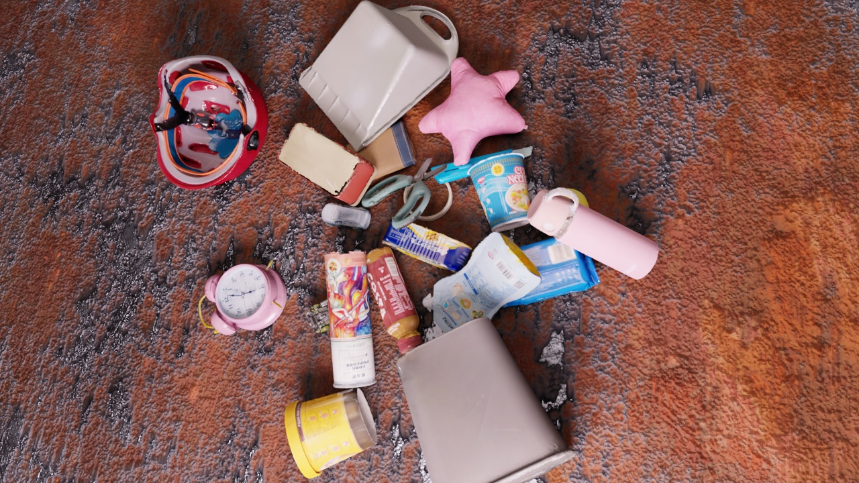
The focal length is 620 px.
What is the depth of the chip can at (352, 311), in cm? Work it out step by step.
Opposite edges: (344, 253), (355, 387)
Actual size across the view ≈ 21.8 cm
Size in pixels = √((355 - 344)² + (387 - 253)²) = 134 px
Distance from the camera = focal length · actual size / size in pixels = 620 · 21.8 / 134 = 100.9 cm
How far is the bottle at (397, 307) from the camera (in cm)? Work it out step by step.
Opposite edges: (373, 249), (412, 349)
Actual size across the view ≈ 17.7 cm
Size in pixels = √((412 - 373)² + (349 - 249)²) = 107 px
Distance from the camera = focal length · actual size / size in pixels = 620 · 17.7 / 107 = 102.6 cm
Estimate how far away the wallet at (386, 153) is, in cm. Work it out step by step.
Opposite edges: (357, 154), (406, 129)
Actual size across the view ≈ 9.8 cm
Size in pixels = √((406 - 357)² + (154 - 129)²) = 55 px
Distance from the camera = focal length · actual size / size in pixels = 620 · 9.8 / 55 = 110.5 cm
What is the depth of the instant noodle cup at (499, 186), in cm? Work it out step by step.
Opposite edges: (495, 155), (510, 229)
Actual size across the view ≈ 12.4 cm
Size in pixels = √((510 - 495)² + (229 - 155)²) = 76 px
Distance from the camera = focal length · actual size / size in pixels = 620 · 12.4 / 76 = 101.2 cm
